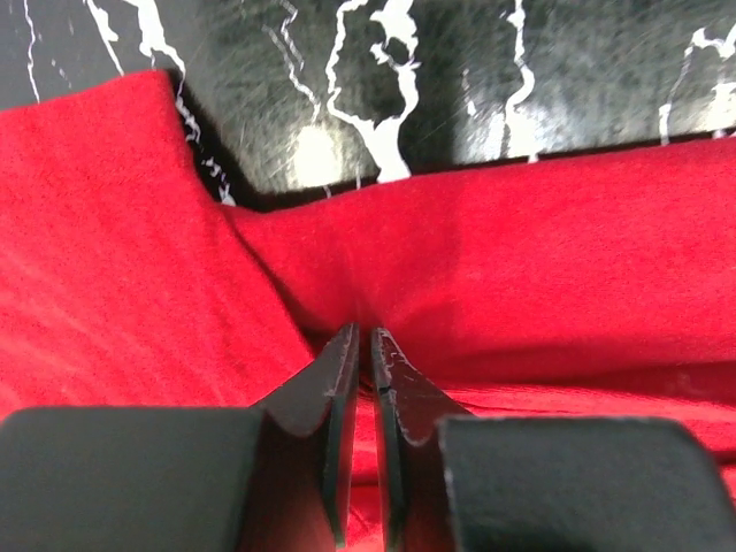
> I need the actual distance from the cloth at <552, 253> to the spot at pixel <638, 185>, not the on-screen one.
A) 1.7 inches B) 1.1 inches
B
> how far away is the cloth at <552, 253> from the camera in this shot
A) 9.6 inches B) 4.9 inches
B
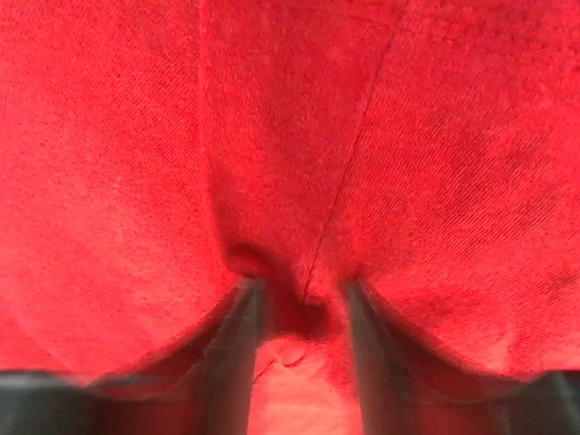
> I need the actual distance from the spot at pixel <368, 31> to the red t-shirt at <281, 88>, not the on-screen one.
A) 1.6 inches B) 4.7 inches C) 0.9 inches D) 2.7 inches
C
> how far away is the spot at pixel <210, 369> from the camera in this shot
A) 6.9 inches B) 3.2 inches
B
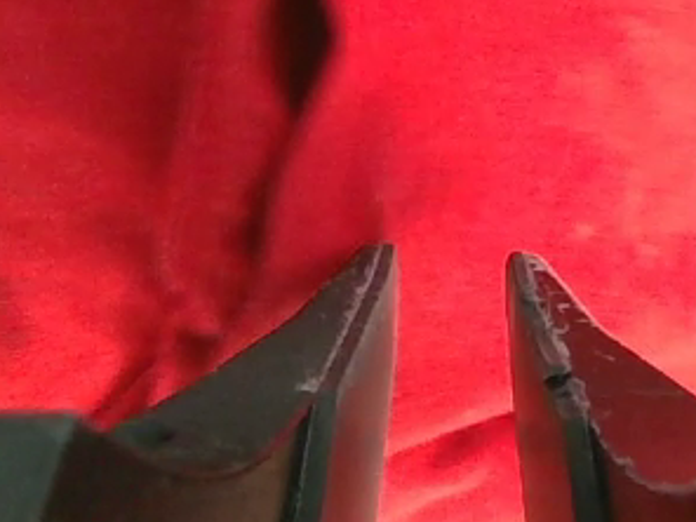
> I need the actual distance from the spot at pixel <454, 193> to the red cloth at <647, 5>, not the on-screen one.
A) 1.9 inches B) 3.3 inches
A
> how far away is the red cloth at <647, 5> from the camera in this shot
A) 6.0 inches B) 3.6 inches C) 1.2 inches D) 2.1 inches
A
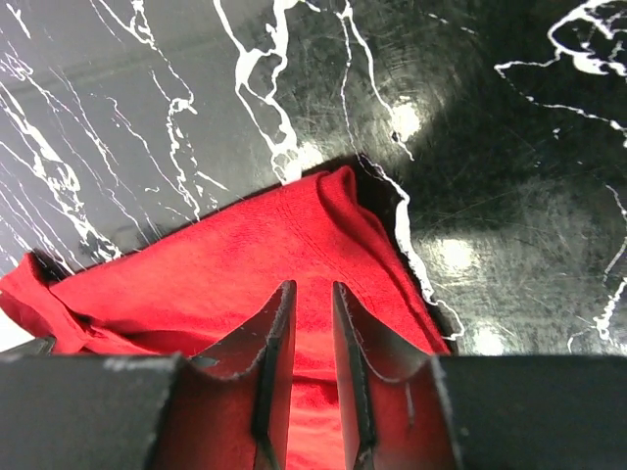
> I need the actual distance from the red hem at <339, 233> to the spot at pixel <440, 19>, not the on-screen one.
A) 0.4 inches B) 0.7 inches C) 1.5 inches D) 3.1 inches
D
> how far away is the red hem at <339, 233> from the camera in this shot
A) 3.2 inches B) 5.9 inches
B
